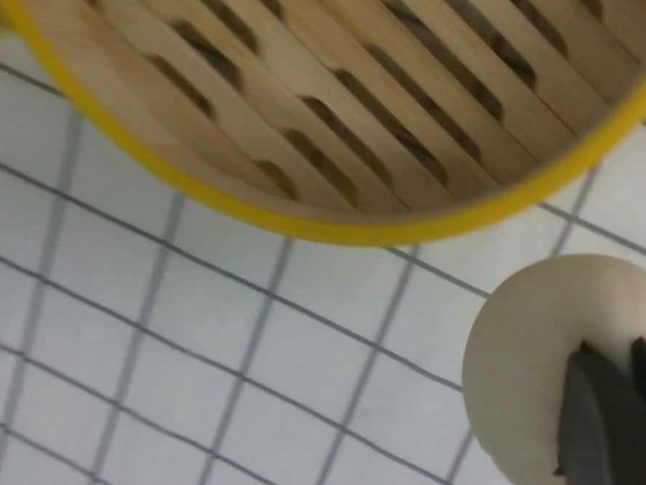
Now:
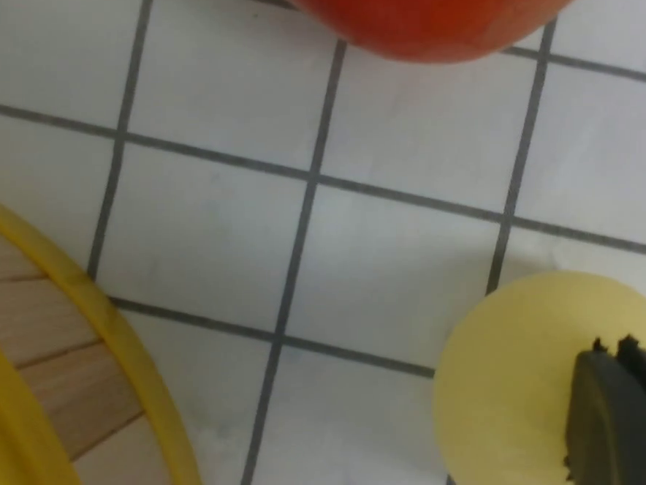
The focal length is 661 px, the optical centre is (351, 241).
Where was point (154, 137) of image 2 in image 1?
out of view
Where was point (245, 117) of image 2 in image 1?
out of view
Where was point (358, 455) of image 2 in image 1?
out of view
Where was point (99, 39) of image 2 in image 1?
out of view
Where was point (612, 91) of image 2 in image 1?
out of view
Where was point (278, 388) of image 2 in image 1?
out of view
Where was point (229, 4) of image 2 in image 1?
out of view
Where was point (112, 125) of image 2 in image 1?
out of view
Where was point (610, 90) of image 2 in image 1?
out of view
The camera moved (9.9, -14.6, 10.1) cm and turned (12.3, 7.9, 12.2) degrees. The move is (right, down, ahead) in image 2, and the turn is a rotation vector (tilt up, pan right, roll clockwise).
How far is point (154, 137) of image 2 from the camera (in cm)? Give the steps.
In image 1: out of view, so can't triangulate
Depth ≈ 16.6 cm
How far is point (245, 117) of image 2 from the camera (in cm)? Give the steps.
In image 1: out of view, so can't triangulate
Depth ≈ 16.5 cm
